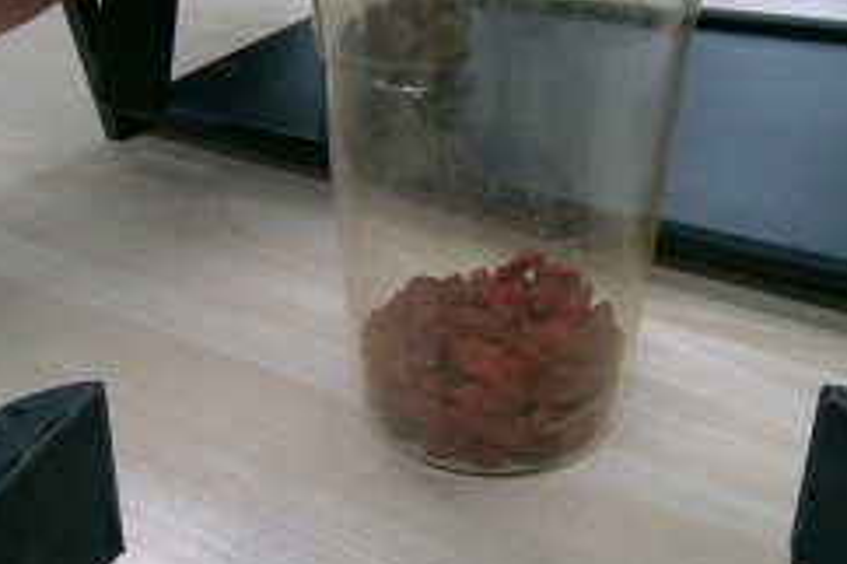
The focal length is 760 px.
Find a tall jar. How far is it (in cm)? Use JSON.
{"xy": [505, 43], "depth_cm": 11.4}
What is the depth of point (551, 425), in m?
0.158
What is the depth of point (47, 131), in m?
0.332
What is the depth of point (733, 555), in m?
0.146
